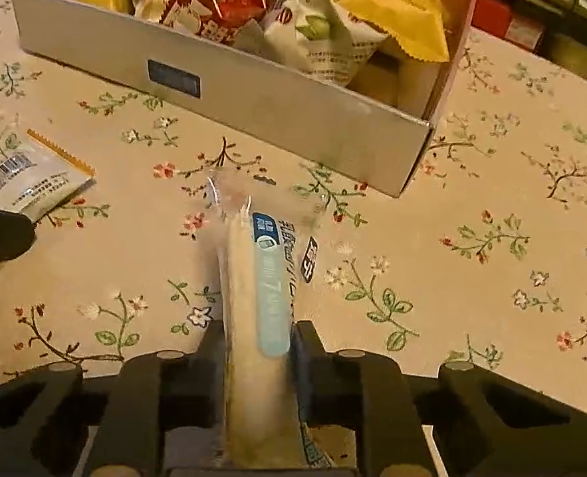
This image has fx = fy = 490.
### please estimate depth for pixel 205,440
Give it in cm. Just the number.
14.6

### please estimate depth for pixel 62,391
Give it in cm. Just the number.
7.6

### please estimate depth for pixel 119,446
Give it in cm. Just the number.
6.3

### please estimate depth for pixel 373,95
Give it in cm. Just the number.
25.8

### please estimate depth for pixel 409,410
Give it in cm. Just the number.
7.6

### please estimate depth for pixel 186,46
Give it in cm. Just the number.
21.4

